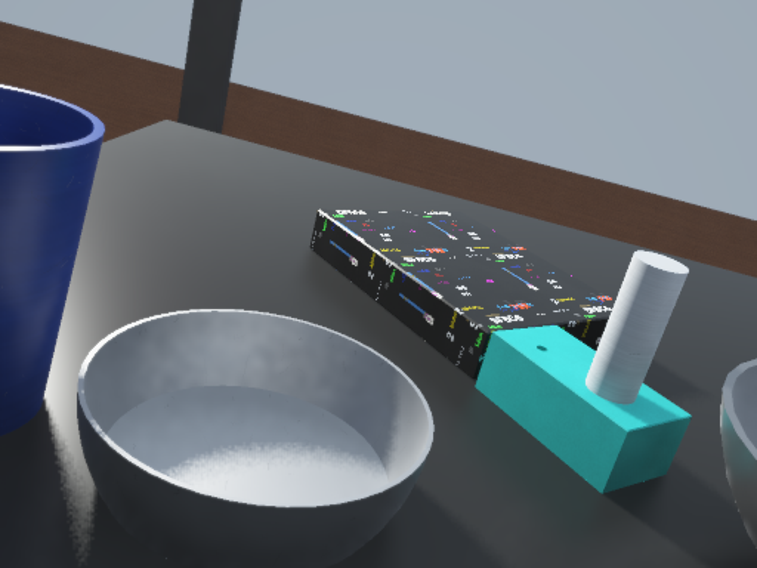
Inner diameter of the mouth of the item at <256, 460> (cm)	11
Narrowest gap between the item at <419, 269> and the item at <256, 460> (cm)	8
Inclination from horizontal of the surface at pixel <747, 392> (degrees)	72
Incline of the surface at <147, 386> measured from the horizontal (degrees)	68
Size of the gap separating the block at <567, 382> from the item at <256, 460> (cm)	7
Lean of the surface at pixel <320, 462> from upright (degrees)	90
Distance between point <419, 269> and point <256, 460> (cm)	16
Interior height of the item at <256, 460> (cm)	3
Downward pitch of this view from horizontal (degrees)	22
